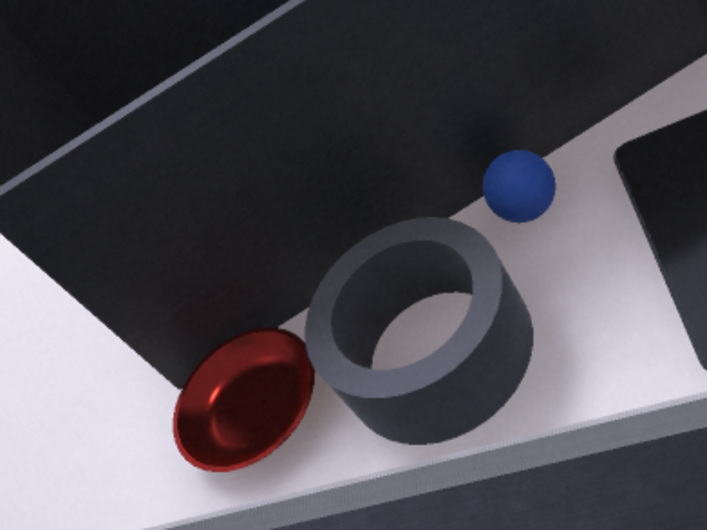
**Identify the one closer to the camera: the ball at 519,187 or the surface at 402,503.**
The ball at 519,187

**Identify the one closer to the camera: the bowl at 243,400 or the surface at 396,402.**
The surface at 396,402

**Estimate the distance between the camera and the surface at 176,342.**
56.2 cm

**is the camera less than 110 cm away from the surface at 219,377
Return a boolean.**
True

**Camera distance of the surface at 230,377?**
56.7 cm

